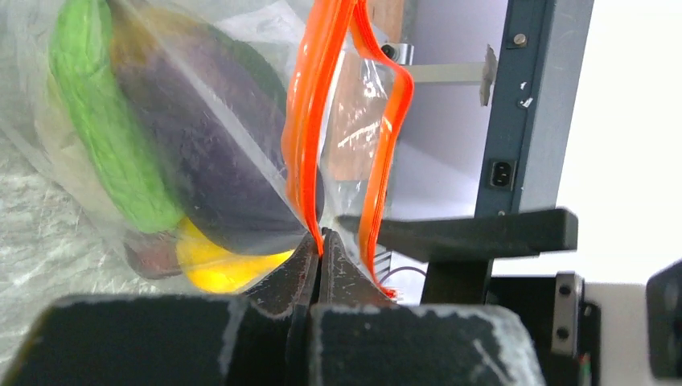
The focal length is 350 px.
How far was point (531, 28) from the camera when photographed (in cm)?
33.1

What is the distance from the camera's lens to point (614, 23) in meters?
0.618

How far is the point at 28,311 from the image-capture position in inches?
9.95

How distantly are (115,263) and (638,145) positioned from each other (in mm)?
802

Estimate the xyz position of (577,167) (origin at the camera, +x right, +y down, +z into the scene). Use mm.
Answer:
(453, -53, 657)

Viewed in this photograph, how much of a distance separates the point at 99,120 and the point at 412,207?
69.8 centimetres

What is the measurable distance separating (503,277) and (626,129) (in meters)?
0.615

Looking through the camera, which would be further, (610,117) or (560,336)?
(610,117)

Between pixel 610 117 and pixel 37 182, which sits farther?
pixel 610 117

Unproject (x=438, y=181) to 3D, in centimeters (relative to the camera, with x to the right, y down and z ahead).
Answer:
(22.6, -3.2, 79.6)

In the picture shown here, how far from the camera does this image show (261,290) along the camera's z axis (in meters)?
0.081

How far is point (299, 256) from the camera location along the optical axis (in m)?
0.107

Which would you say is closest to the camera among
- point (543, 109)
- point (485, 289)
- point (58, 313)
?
point (58, 313)

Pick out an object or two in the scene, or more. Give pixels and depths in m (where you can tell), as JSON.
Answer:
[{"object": "orange zipper", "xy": [301, 120]}, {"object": "green toy", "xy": [96, 120], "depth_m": 0.215}]

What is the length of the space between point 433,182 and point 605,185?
32.2cm

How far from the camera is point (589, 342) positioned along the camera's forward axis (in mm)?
154

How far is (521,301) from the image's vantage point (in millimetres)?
185

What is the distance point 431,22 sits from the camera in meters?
0.783
